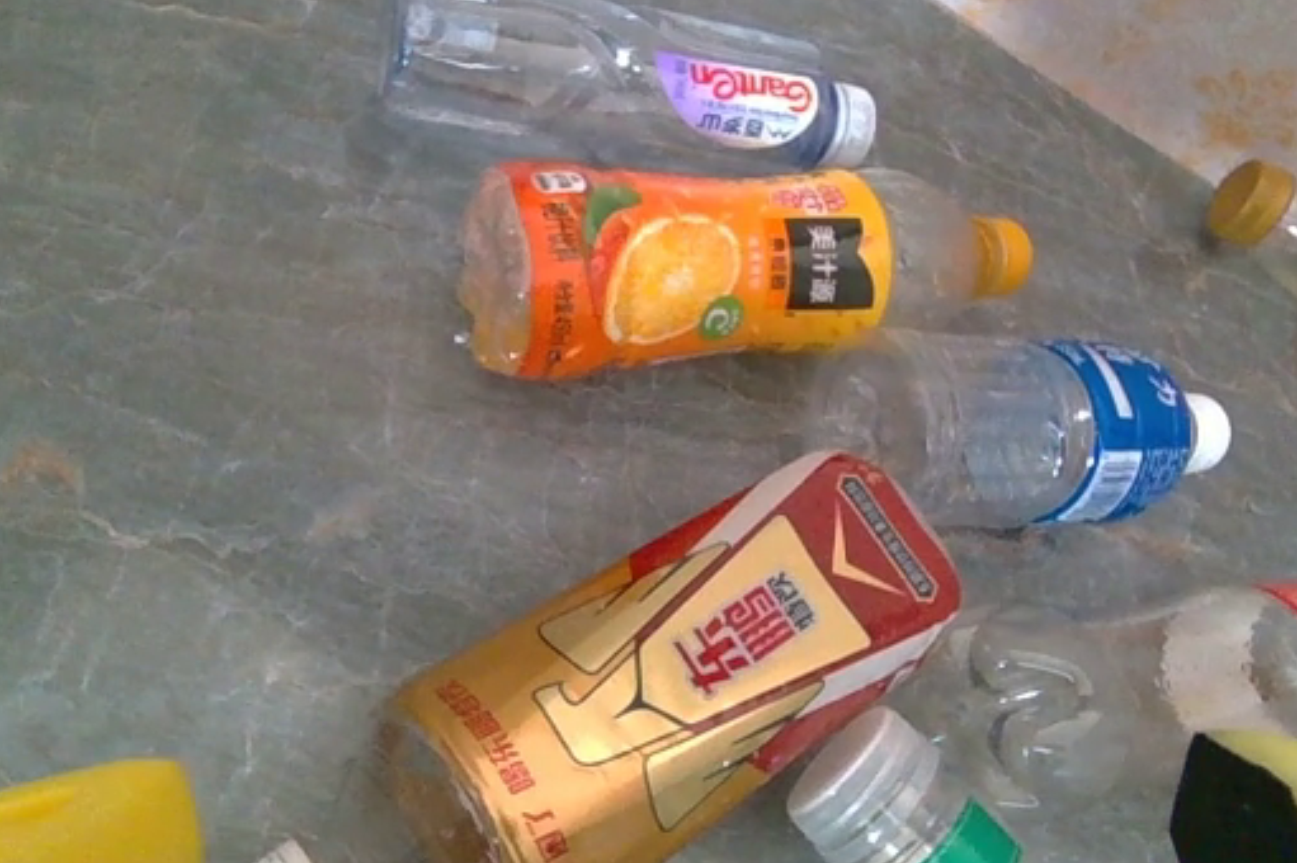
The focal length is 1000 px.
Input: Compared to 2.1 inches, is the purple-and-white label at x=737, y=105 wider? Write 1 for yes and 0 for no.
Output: 0
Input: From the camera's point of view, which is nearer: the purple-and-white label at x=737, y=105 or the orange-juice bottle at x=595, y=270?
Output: The orange-juice bottle.
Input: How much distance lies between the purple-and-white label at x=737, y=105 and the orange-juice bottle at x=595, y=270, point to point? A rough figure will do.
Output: ~11 centimeters.
